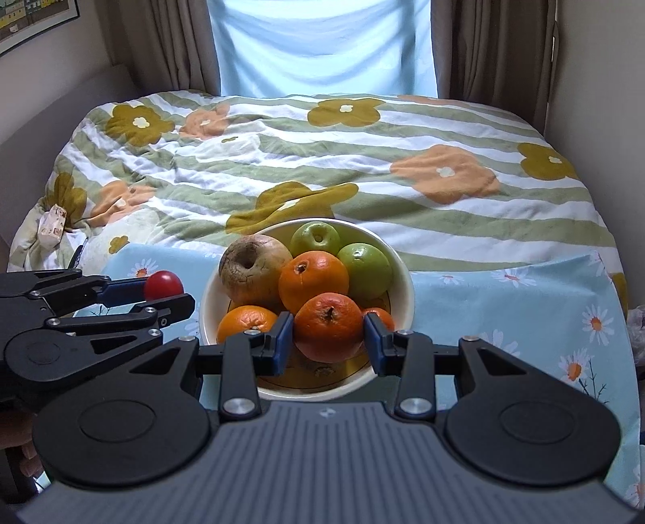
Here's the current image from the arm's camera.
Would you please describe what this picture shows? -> A black gripper with blue fingertips reaches toward a bowl of fruit on a light blue daisy-print cloth, with a striped, flowered quilt on a bed behind it.
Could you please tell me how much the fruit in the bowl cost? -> I can't tell from the photo.
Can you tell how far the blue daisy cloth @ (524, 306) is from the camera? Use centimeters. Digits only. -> 26.4
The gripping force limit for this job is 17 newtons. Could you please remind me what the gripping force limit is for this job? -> 17 newtons.
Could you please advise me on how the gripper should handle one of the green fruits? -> Close the jaws gently around its sides and lift it slowly so it doesn't bruise.
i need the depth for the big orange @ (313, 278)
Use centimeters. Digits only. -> 22.3
